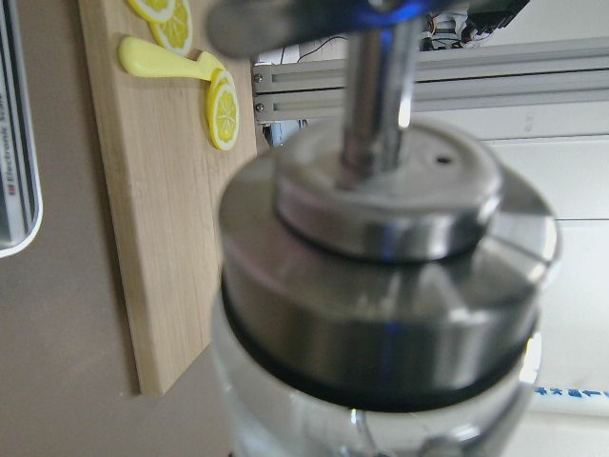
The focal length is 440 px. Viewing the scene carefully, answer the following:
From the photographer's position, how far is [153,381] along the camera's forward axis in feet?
0.983

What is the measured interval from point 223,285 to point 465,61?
367 mm

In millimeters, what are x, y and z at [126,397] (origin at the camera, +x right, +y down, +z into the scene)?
(-118, 112, 288)

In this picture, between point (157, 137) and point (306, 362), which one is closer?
point (306, 362)

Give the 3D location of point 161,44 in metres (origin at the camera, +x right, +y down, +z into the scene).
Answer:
(-0.096, -0.122, 0.294)

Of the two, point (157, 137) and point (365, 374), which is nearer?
point (365, 374)

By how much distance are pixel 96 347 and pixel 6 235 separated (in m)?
0.106

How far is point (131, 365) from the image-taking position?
0.295m

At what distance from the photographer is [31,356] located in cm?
21.5

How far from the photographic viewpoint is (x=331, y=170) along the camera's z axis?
0.232m

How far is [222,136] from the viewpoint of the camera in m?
0.381

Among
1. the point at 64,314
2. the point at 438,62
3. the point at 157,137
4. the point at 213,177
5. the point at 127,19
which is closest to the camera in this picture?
the point at 64,314

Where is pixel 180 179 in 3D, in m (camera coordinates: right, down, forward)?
(-0.093, -0.035, 0.326)

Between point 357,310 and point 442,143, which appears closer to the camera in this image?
point 357,310

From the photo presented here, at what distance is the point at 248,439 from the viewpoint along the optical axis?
0.746 ft

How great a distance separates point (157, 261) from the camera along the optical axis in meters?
0.297

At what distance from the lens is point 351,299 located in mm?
193

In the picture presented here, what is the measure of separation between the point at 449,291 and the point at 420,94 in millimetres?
329

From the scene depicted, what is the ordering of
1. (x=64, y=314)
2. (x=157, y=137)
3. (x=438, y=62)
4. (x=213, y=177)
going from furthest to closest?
(x=438, y=62) > (x=213, y=177) > (x=157, y=137) > (x=64, y=314)

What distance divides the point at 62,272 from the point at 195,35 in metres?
0.214

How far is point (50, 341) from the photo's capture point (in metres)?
0.227

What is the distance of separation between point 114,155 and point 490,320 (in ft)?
0.751

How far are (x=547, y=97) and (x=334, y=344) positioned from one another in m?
0.403
